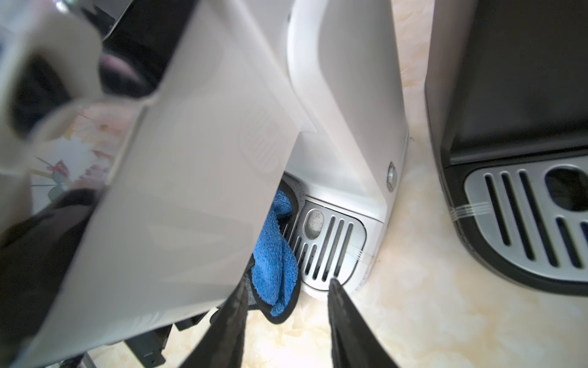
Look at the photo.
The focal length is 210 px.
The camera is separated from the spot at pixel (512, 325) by 0.142m.
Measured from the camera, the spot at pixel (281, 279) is 0.193m away.
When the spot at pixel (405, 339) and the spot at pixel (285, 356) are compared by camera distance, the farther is the spot at pixel (285, 356).
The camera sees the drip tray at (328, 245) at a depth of 0.195m.
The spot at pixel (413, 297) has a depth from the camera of 0.173m.
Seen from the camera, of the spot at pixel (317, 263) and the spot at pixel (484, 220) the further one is the spot at pixel (317, 263).
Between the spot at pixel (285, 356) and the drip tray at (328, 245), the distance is 0.120m.
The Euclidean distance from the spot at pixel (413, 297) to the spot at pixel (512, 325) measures 0.058m.
